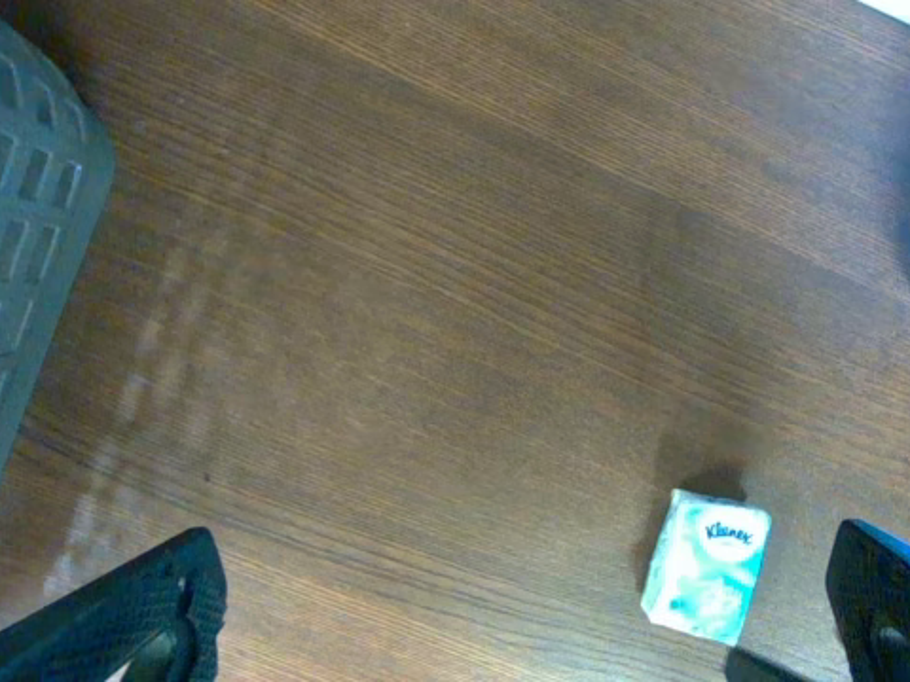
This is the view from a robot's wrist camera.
Before I do anything, I need to know how wide the tissue pack is. Answer in millimeters. Format: JSON

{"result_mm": 56}

Tell me the distance between the camera and the tissue pack. Answer in millimeters. Format: JSON

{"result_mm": 330}

